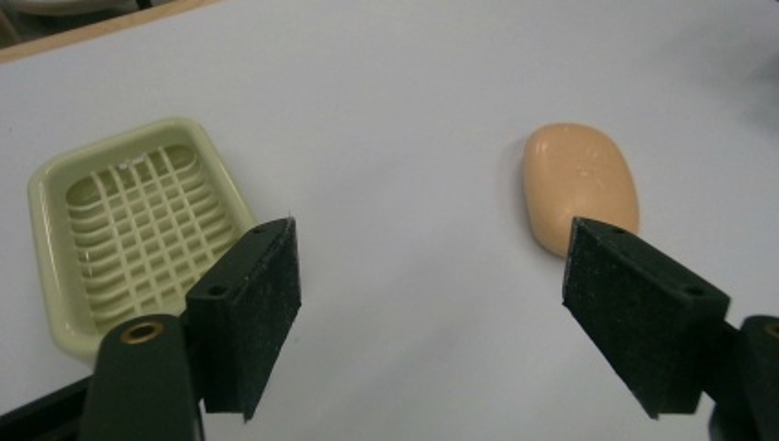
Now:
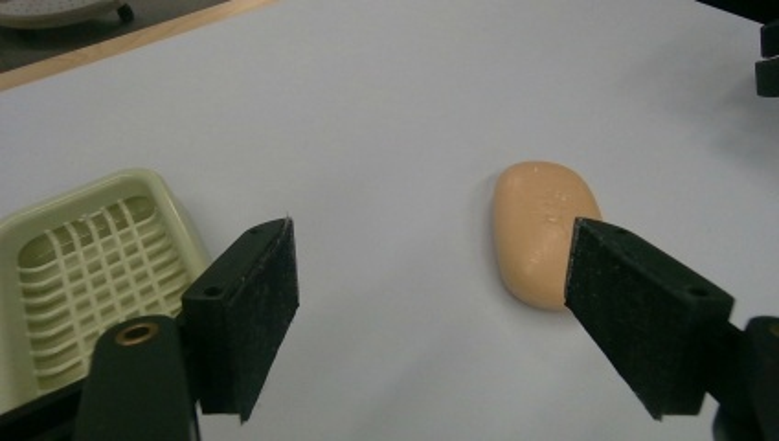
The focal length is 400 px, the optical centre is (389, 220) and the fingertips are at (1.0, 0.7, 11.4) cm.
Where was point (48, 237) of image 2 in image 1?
[93, 180]
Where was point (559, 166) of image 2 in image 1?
[589, 127]
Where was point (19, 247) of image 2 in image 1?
[66, 187]
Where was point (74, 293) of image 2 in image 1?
[119, 230]
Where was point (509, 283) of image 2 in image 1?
[540, 236]
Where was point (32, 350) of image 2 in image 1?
[83, 276]
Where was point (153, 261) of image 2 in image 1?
[194, 205]
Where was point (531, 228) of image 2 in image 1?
[562, 182]
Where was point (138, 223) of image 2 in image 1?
[178, 170]
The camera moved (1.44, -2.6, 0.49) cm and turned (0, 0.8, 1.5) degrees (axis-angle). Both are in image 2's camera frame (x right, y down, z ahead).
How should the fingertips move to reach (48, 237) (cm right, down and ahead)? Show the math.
Same point in image 1: (93, 180)
Lens distortion: small
With the camera's turn undone = (93, 180) rotated by (0, -0.8, -1.5) degrees = (83, 187)
Parallax in y = 187 − 237 = -50 px
Pixels from centre = 187 − 220 = -33 px
Depth = (focal length × move down − pixels from centre × move ahead) / parallax = (400 × (-2.6) − (-33) × 0.49) / (-50) = (-1040 − (-16.17)) / (-50) = -1023.83 / (-50) = 20.5 cm
Right of the camera ≈ -17.7 cm
Down from the camera ≈ 0.9 cm
Offset = (right, down, depth) − fingertips = (-17.7, 0.9, 20.5) − (1.0, 0.7, 11.4) = (-18.7, 0.2, 9.1) cm
Between the fingers? no
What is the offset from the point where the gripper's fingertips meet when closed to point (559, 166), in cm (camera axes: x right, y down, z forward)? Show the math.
Same point in image 1: (589, 127)
Lens distortion: small
With the camera's turn undone = (589, 127) rotated by (0, -0.8, -1.5) degrees = (580, 123)
Parallax in y = 123 − 166 = -43 px
Pixels from centre = 123 − 220 = -97 px
Depth = (focal length × move down − pixels from centre × move ahead) / parallax = (400 × (-2.6) − (-97) × 0.49) / (-43) = (-1040 − (-47.53)) / (-43) = -992.47 / (-43) = 23.1 cm
Right of the camera = (x − centre x) × depth / focal length = (559 − 389) × 23.1 / 400 = 9.8 cm
Down from the camera = (y − centre y) × depth / focal length = (166 − 220) × 23.1 / 400 = -3.1 cm
Offset = (right, down, depth) − fingertips = (9.8, -3.1, 23.1) − (1.0, 0.7, 11.4) = (8.8, -3.8, 11.7) cm
Between the fingers? no
